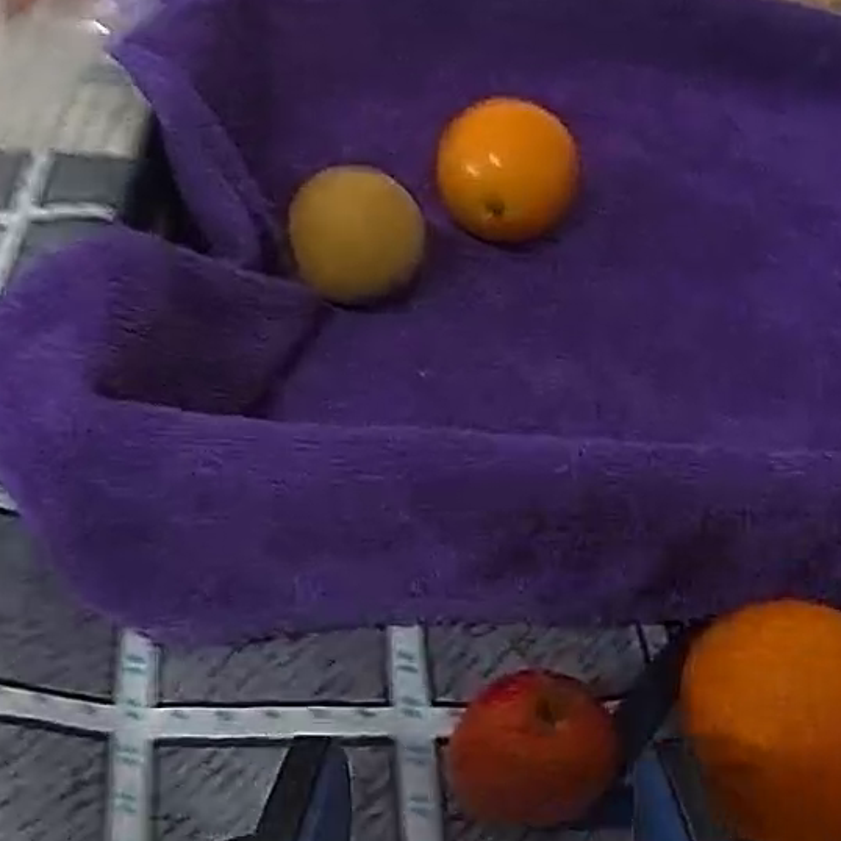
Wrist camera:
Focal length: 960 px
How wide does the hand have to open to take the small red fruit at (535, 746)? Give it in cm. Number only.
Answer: 2.4
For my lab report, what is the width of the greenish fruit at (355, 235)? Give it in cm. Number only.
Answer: 2.7
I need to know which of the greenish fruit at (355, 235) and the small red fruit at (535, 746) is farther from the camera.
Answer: greenish fruit
